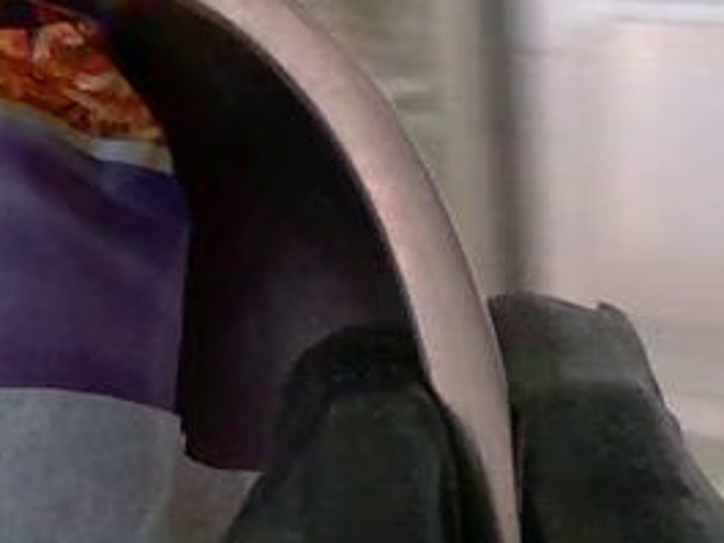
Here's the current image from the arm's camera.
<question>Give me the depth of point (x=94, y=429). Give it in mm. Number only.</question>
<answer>99</answer>
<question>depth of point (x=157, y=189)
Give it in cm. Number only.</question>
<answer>11.8</answer>
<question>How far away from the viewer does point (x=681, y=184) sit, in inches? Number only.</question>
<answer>20.0</answer>
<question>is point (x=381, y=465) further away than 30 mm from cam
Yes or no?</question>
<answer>Yes.</answer>
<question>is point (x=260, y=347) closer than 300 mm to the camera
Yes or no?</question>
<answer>Yes.</answer>
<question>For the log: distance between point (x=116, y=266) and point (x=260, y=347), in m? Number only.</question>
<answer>0.022</answer>
